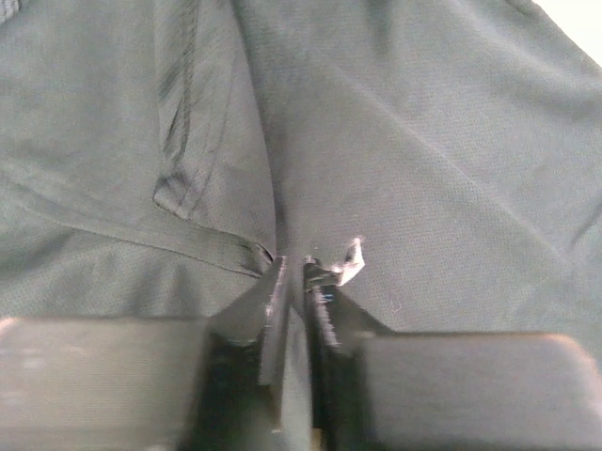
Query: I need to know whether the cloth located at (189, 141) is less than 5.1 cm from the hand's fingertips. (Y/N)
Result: N
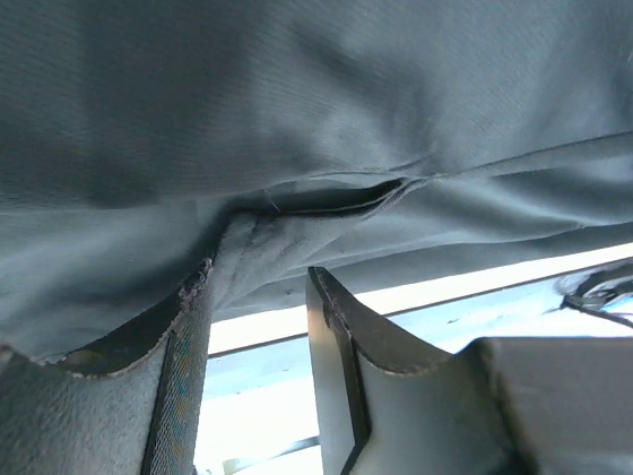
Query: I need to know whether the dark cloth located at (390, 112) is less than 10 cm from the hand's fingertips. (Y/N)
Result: Y
